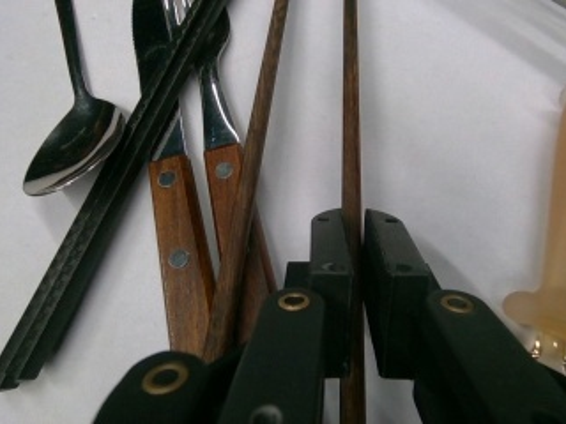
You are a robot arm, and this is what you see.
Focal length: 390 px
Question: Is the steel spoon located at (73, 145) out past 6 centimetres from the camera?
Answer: yep

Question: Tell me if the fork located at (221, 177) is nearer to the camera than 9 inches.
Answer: yep

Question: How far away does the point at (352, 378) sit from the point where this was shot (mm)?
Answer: 81 millimetres.

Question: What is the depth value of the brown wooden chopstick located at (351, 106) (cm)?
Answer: The brown wooden chopstick located at (351, 106) sits about 13.2 centimetres away.

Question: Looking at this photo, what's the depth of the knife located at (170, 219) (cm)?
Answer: Around 11.9 centimetres.

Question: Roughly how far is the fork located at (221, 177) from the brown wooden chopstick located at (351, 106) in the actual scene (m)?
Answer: approx 0.051 metres

